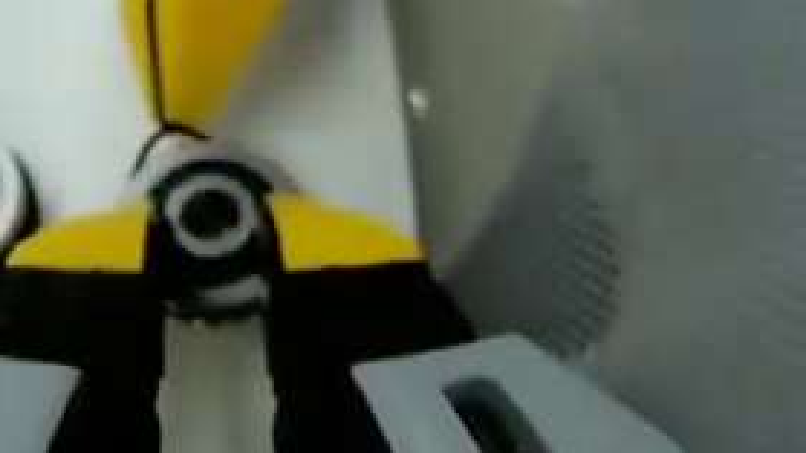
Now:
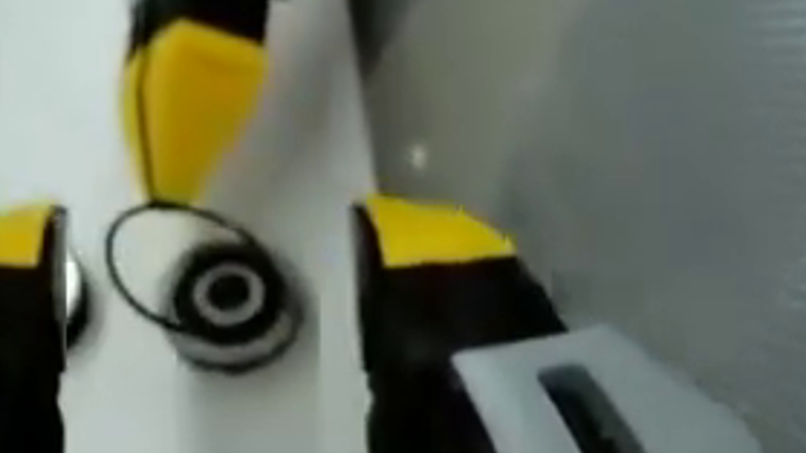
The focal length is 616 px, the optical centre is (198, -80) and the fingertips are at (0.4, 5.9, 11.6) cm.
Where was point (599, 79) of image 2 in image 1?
out of view
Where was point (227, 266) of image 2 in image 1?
[207, 179]
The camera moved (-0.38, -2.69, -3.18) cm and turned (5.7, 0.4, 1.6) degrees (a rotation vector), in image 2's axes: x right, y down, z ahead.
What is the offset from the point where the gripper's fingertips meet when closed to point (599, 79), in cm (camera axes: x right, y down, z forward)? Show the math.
In image 1: out of view, so can't triangulate
Depth: about 16.1 cm
Right of the camera: about 12.7 cm
Down from the camera: about 5.1 cm
Offset = (right, down, depth) - fingertips = (12.7, 5.1, 16.1) - (0.4, 5.9, 11.6) = (12.3, -0.8, 4.5) cm
Between the fingers? no
